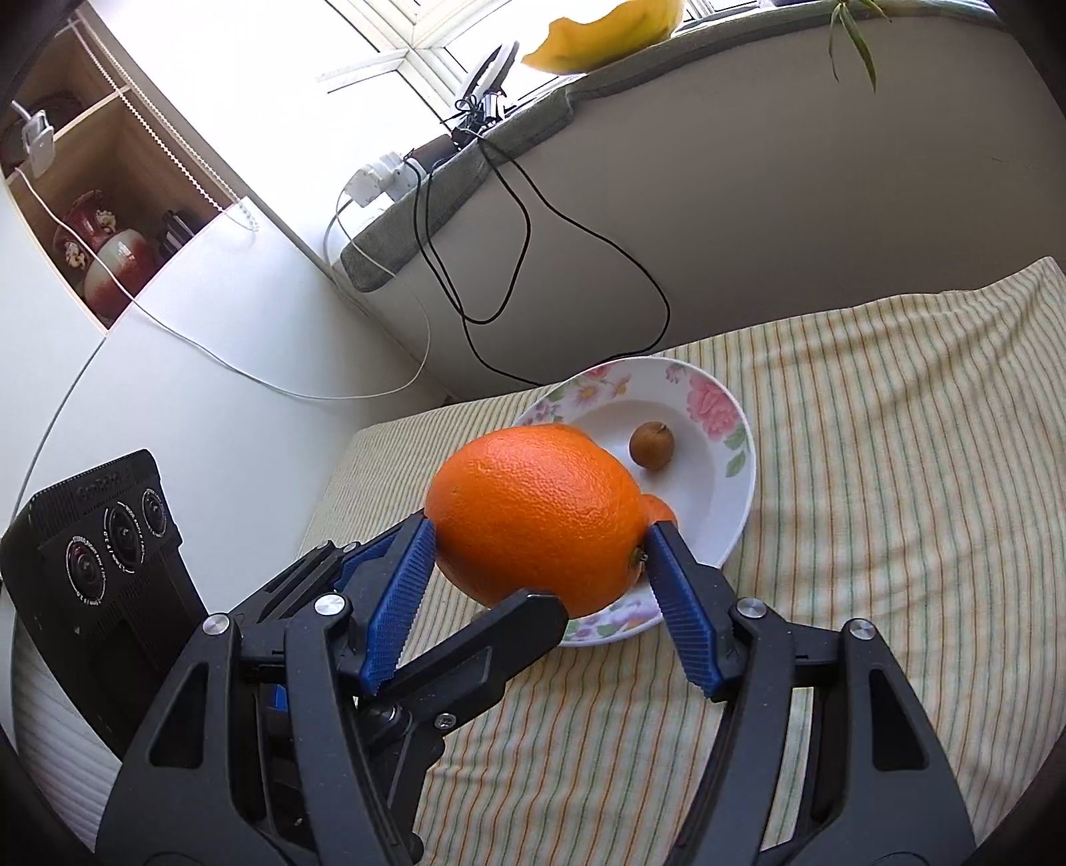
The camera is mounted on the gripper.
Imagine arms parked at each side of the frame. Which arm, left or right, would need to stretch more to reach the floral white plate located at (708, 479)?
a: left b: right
a
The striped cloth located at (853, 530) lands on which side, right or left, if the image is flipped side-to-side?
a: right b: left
b
